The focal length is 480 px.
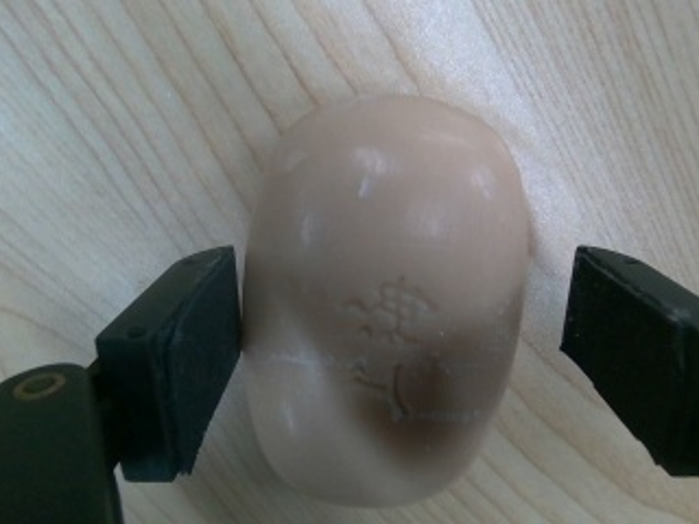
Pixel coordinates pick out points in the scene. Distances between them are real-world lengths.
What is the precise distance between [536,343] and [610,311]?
0.131 ft

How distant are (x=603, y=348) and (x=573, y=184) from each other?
4.2 cm

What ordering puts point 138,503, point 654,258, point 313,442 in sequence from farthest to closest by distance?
1. point 138,503
2. point 654,258
3. point 313,442

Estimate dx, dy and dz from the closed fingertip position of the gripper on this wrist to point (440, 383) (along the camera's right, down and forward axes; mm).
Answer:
(0, 14, -31)

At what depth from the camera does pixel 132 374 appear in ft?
0.211

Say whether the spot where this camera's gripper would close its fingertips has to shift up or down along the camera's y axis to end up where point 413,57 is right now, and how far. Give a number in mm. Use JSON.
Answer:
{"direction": "up", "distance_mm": 49}

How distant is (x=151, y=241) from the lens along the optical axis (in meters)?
0.111

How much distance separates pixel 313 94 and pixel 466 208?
4.6 centimetres

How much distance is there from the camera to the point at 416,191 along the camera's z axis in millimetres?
73

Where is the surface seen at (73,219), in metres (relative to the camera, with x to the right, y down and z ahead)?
(-0.062, -0.010, 0.110)

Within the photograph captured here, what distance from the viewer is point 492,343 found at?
0.266 feet

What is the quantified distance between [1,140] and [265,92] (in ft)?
0.188

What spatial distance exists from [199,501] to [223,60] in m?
0.112

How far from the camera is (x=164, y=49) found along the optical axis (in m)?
0.099

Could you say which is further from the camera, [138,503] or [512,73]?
[138,503]

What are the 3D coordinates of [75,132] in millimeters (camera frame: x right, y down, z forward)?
(-58, -28, 104)

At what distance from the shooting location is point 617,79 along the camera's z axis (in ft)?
0.325

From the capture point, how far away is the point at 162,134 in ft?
0.341

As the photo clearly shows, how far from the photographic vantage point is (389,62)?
0.099 metres

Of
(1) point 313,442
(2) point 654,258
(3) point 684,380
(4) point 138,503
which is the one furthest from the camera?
(4) point 138,503

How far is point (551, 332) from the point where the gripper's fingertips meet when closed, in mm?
37

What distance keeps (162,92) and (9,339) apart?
0.071 meters

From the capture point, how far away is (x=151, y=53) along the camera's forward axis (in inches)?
3.91

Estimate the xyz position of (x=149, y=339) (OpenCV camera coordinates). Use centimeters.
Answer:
(-2.6, 1.0, 6.3)

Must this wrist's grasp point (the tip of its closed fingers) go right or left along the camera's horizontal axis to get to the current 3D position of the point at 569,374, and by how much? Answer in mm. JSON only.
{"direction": "right", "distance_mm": 41}

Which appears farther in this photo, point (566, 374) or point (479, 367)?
point (566, 374)
